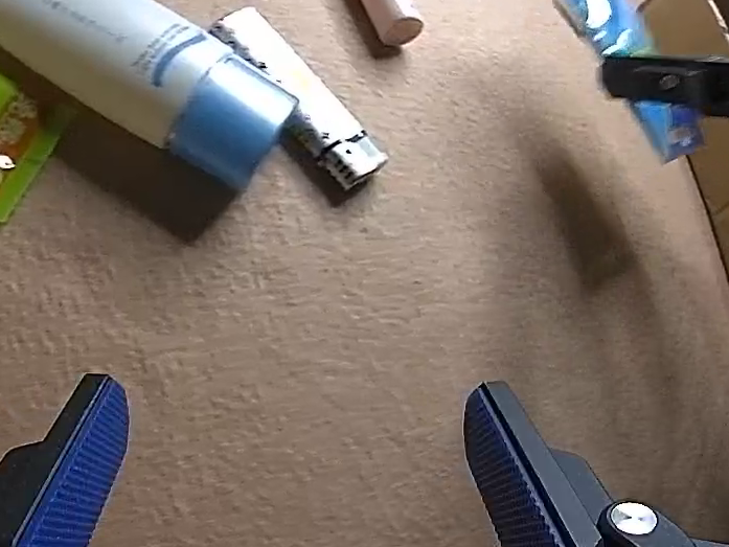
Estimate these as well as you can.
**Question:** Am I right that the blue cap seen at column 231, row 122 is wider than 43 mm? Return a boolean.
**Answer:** False

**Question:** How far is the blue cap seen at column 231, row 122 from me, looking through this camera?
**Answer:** Its depth is about 19.6 cm.

